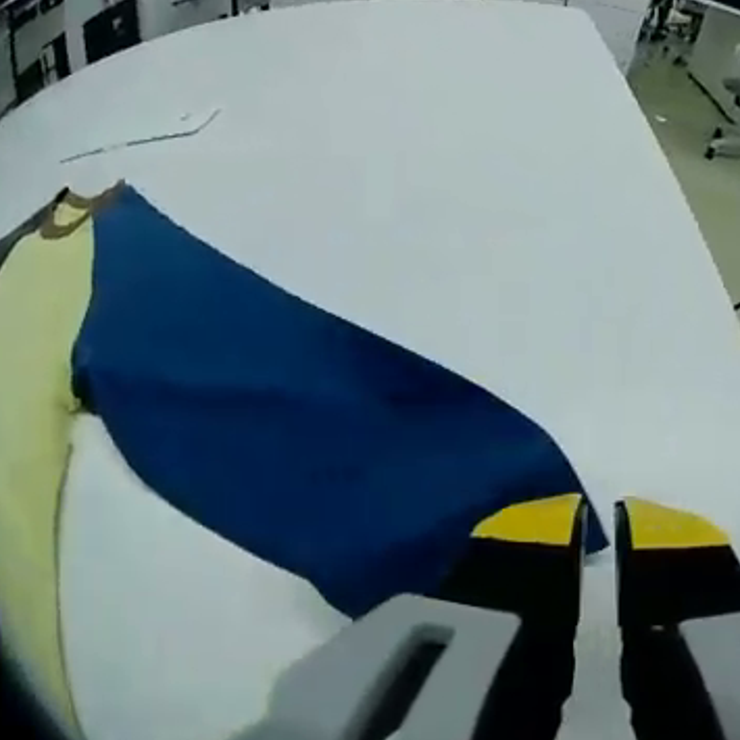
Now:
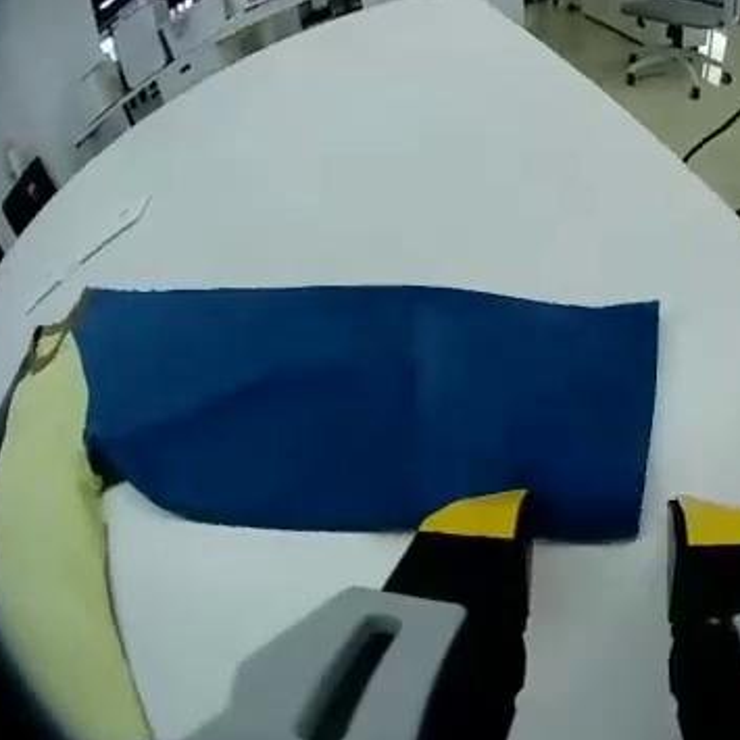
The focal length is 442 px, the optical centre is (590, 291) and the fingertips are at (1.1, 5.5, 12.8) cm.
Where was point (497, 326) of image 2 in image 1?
[471, 418]
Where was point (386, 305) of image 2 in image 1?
[392, 371]
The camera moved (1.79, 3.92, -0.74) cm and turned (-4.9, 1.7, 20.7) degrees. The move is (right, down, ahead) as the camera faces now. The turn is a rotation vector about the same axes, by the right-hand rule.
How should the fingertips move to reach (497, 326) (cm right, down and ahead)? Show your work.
In image 1: (471, 418)
Lens distortion: too large to triangulate
Estimated depth: about 16.9 cm
Right of the camera: about -3.7 cm
Down from the camera: about 1.4 cm
From the fingertips = (right, down, depth) - fingertips = (-3.7, 1.4, 16.9) - (1.1, 5.5, 12.8) = (-4.8, -4.1, 4.1) cm
Would the fingertips close on that exact spot? no
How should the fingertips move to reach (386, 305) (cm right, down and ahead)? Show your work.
In image 1: (392, 371)
Lens distortion: too large to triangulate
Estimated depth: about 17.5 cm
Right of the camera: about -8.8 cm
Down from the camera: about 0.6 cm
From the fingertips = (right, down, depth) - fingertips = (-8.8, 0.6, 17.5) - (1.1, 5.5, 12.8) = (-9.9, -4.9, 4.7) cm
Would the fingertips close on that exact spot? no
